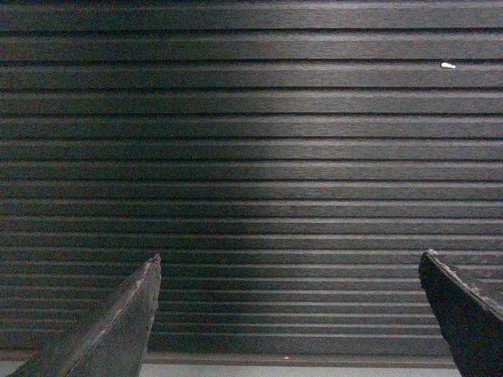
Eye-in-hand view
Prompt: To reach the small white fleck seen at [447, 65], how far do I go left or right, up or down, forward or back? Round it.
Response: 15 cm to the right / 3 cm up / 21 cm forward

